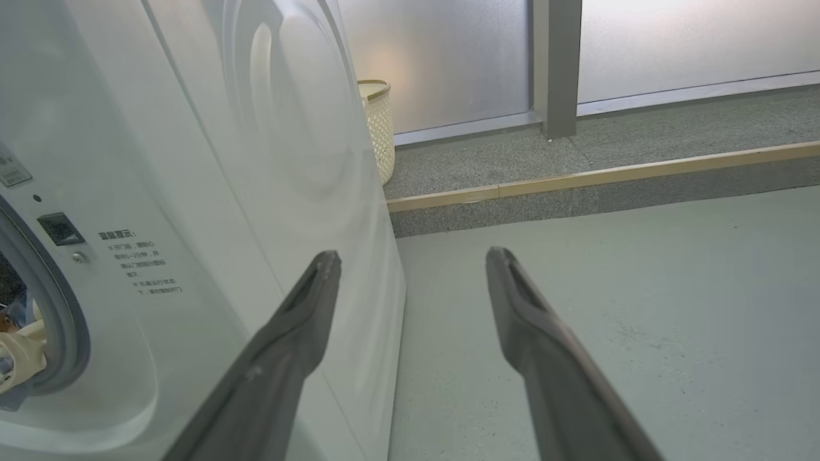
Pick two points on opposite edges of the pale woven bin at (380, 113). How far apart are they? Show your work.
True span ≈ 24.6 cm
Opposite edges: (373, 80), (393, 169)
Span in pixels = √((393 - 373)² + (169 - 80)²) = 91 px
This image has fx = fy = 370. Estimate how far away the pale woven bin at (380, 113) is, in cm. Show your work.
Depth = focal length · true span / span in pixels = 370 · 24.6 / 91 = 100.0 cm
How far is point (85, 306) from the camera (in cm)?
27.1
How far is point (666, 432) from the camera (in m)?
0.51
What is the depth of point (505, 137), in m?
1.20
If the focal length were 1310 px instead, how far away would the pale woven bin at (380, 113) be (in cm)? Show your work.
Depth = focal length · true span / span in pixels = 1310 · 24.6 / 91 = 354.1 cm
